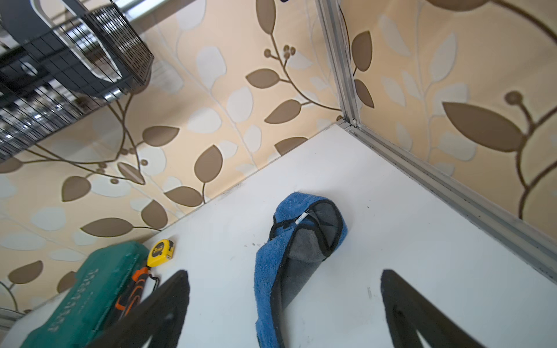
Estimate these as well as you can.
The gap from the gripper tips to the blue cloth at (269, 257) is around 0.254 metres.
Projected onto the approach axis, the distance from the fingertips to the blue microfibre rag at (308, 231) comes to 0.197 metres.
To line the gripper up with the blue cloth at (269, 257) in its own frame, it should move 0.024 metres left and 0.185 metres down.
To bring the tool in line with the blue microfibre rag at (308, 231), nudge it right.
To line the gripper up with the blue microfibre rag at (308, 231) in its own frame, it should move 0.043 metres right and 0.151 metres down.
